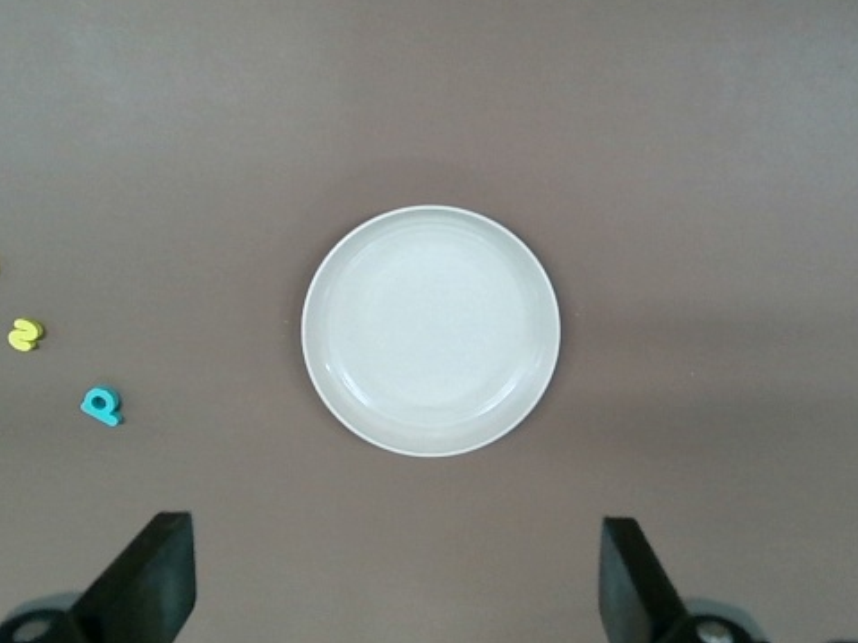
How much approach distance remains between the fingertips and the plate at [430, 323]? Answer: 387 mm
